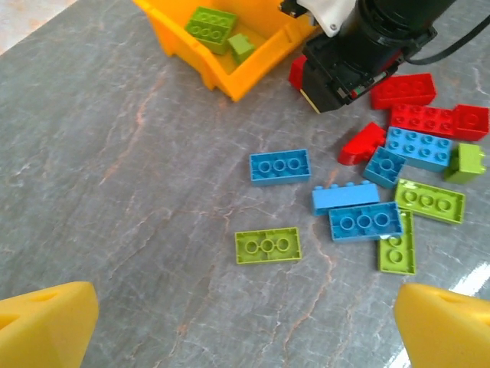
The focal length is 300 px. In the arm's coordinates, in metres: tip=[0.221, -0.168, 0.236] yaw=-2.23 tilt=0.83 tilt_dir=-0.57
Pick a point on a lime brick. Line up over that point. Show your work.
Lime brick: at (267, 245)
Going straight down, the gripper lands at: (269, 301)
Offset right in the image ≈ 0.001 m
Offset up in the image ≈ 0.055 m
Image right, in the arm's axes = (cos(yaw), sin(yaw)) = (cos(-2.23), sin(-2.23)) = (-0.612, -0.790)
Image up, in the arm's axes = (-sin(yaw), cos(yaw)) = (0.790, -0.612)
Move = offset right * image right + offset up * image up = 0.001 * (-0.612, -0.790) + 0.055 * (0.790, -0.612) = (0.043, -0.034) m
Target = tip + move = (0.221, -0.168) + (0.043, -0.034) = (0.264, -0.202) m
Length of the move = sqrt(0.043^2 + (-0.034)^2) = 0.055 m
Lined up already (within 0.02 m)? 0.055 >= 0.02, so no
